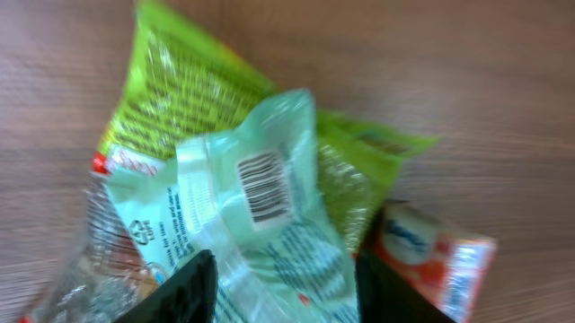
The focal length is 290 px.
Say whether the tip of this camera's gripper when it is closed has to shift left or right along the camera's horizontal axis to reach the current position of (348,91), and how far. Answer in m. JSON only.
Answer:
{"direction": "right", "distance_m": 0.033}

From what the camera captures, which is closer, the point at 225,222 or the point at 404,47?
the point at 225,222

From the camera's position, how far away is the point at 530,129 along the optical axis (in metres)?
0.210

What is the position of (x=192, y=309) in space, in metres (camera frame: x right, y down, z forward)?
(-0.024, 0.037, 0.074)

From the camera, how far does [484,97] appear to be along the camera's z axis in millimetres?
188

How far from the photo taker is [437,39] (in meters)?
0.167

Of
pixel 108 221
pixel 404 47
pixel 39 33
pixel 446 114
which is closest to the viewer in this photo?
pixel 39 33

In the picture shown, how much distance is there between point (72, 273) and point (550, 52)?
31.2cm

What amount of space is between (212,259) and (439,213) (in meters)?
0.164

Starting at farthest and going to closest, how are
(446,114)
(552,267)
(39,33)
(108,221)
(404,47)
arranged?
(552,267), (446,114), (404,47), (108,221), (39,33)

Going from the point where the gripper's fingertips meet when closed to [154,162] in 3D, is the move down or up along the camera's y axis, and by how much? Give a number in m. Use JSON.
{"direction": "up", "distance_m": 0.034}

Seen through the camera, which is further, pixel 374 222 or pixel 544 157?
pixel 544 157

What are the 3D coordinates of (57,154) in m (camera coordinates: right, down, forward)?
(-0.093, -0.003, 0.117)

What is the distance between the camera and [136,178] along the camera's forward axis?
119 mm

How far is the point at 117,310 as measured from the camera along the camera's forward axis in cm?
13.5

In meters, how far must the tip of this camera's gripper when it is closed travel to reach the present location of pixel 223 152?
0.046

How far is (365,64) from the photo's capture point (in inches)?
6.08

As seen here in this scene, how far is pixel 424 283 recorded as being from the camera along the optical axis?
142 mm

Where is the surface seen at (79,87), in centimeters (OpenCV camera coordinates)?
(-8.3, -3.0, 11.5)

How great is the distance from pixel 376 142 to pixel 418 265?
0.223 feet

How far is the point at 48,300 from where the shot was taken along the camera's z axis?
0.127m

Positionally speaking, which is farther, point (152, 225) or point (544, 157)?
point (544, 157)

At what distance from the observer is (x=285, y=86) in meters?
0.143

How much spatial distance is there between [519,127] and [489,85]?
47mm

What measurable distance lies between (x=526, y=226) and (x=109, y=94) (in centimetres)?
30.1

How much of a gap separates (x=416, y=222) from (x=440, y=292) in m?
0.034

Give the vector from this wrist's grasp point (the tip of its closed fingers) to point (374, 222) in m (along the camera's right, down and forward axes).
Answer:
(0.053, 0.003, 0.082)
